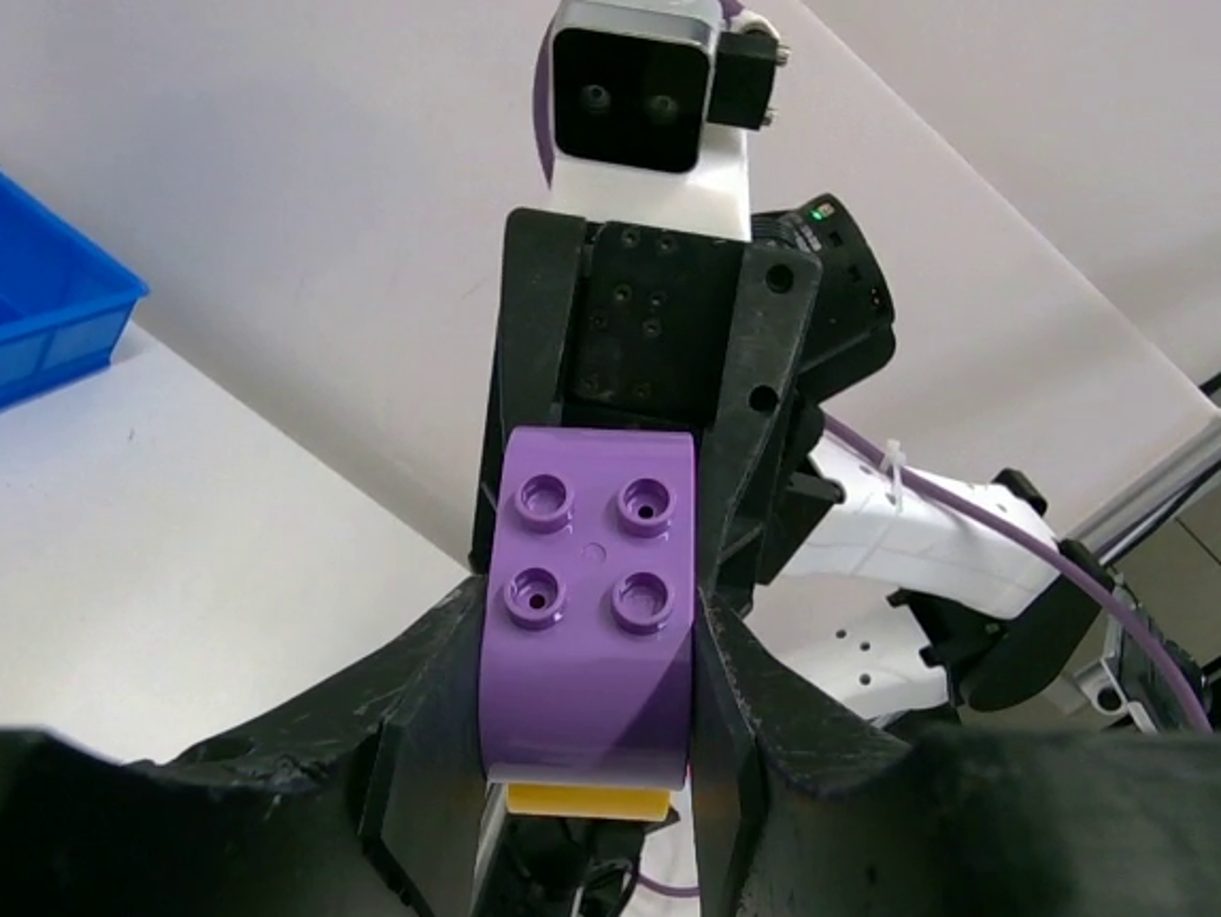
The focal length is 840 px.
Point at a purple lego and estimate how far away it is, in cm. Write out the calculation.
Location: (588, 669)
Endpoints: (581, 786), (595, 431)
Apparent size = sqrt((595 - 581)**2 + (786 - 431)**2) = 355 px
Real size ~ 5.7 cm
Depth = focal length * real size / apparent size = 840 * 5.7 / 355 = 13.5 cm
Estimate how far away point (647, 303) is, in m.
0.225
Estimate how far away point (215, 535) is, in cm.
64.3
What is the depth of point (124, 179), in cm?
73.5
